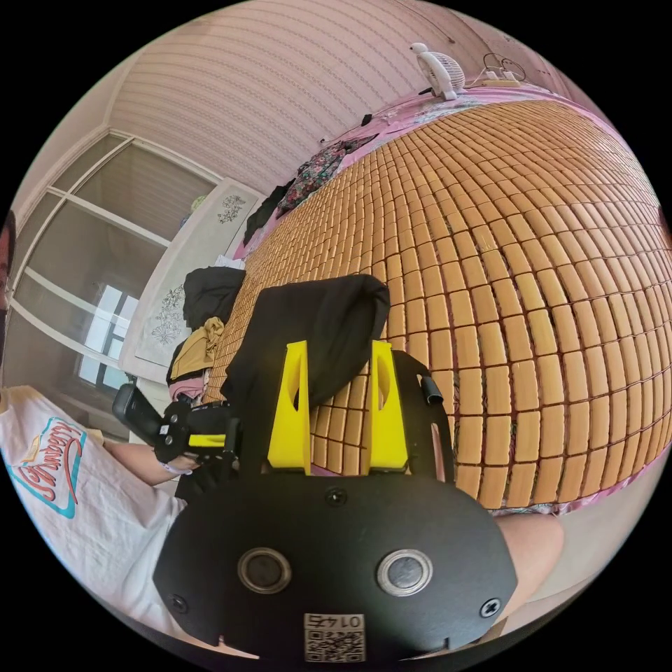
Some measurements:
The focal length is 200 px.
Q1. distance camera point column 500, row 339
A1. Roughly 12.5 centimeters.

Q2. Where along the depth axis is point column 344, row 247, counting from the camera?
A2. Roughly 32.4 centimeters.

Q3. What's the distance to point column 265, row 278 from the camera position?
A3. Roughly 56.5 centimeters.

Q4. What's the depth of point column 262, row 218 in this frame?
A4. Roughly 109.0 centimeters.

Q5. What depth does the camera see point column 364, row 365 at?
A5. Roughly 21.3 centimeters.

Q6. Quick one: depth of point column 351, row 246?
A6. Roughly 31.1 centimeters.

